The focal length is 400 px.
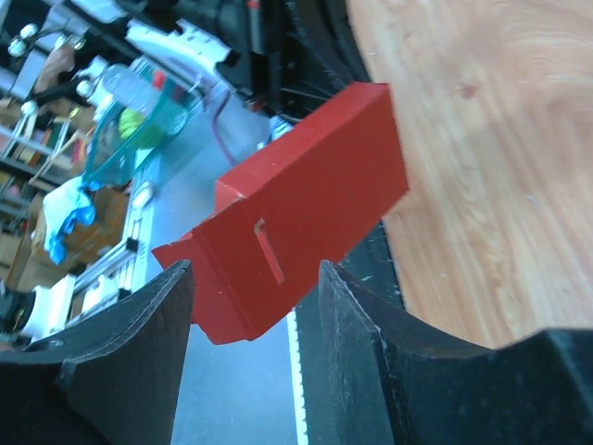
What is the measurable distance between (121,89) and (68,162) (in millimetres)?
3541

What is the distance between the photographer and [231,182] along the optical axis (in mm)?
195

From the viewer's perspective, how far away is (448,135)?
0.39 meters

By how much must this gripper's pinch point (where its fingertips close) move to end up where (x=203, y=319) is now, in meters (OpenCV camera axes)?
(-0.028, 0.034, 0.058)

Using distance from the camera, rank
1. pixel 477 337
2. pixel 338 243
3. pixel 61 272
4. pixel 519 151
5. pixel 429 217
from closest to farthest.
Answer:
1. pixel 338 243
2. pixel 477 337
3. pixel 519 151
4. pixel 429 217
5. pixel 61 272

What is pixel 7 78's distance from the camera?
27.60 inches

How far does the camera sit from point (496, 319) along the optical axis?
30.3 centimetres

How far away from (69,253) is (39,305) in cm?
209.4

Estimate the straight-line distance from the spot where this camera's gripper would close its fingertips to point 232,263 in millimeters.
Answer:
45

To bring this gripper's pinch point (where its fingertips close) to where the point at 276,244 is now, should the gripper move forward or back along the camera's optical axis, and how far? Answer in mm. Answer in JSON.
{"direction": "forward", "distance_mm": 59}

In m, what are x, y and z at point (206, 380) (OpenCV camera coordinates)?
(-0.112, 0.195, 0.482)

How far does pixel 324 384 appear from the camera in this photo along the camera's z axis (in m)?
0.37

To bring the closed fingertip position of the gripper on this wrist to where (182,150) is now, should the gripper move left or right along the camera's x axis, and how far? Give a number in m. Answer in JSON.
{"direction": "left", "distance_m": 0.212}

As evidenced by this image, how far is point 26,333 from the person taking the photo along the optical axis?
0.79 m

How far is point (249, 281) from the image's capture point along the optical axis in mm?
202

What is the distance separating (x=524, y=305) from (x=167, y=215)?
60.3cm

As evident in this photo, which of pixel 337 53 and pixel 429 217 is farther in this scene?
pixel 429 217

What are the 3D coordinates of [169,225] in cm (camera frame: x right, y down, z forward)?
(-23.6, 0.6, 71.5)

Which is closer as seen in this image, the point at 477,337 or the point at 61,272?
the point at 477,337

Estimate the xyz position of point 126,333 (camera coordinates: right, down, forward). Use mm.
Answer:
(-34, 22, 77)

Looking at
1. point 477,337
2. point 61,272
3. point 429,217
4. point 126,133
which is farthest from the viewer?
point 61,272

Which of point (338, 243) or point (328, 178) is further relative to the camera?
point (338, 243)

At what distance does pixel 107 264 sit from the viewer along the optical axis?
792 millimetres

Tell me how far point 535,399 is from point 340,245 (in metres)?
0.21

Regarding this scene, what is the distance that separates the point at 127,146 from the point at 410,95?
609mm

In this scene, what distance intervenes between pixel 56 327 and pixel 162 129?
0.49m

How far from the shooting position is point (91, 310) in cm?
74.5
